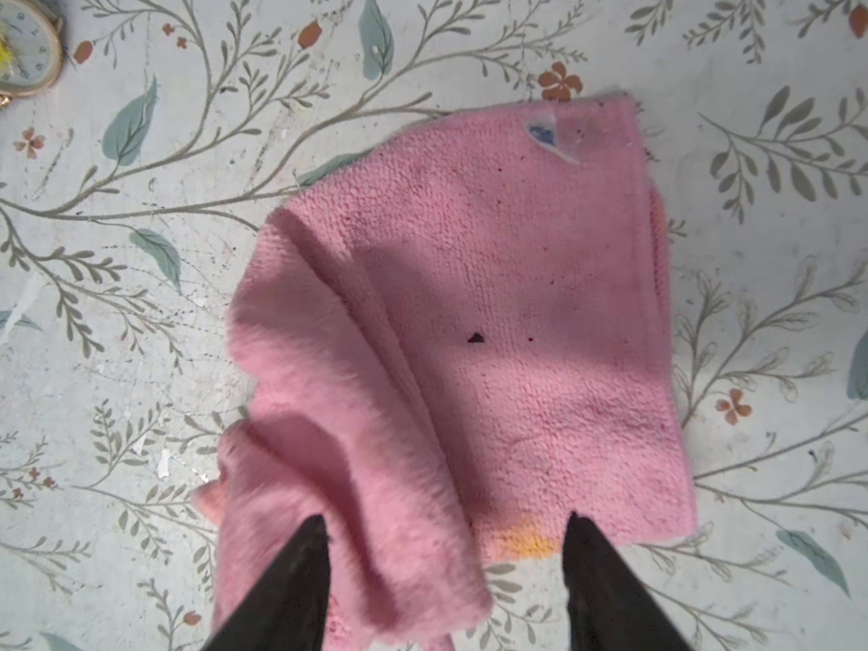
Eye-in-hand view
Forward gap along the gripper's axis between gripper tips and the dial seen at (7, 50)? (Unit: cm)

11 cm

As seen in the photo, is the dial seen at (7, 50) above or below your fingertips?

above

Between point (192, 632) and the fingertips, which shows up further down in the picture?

point (192, 632)

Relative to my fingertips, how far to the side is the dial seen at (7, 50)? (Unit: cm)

left by 16 cm

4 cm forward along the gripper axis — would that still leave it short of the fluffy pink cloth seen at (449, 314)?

yes

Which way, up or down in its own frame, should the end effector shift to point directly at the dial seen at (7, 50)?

up

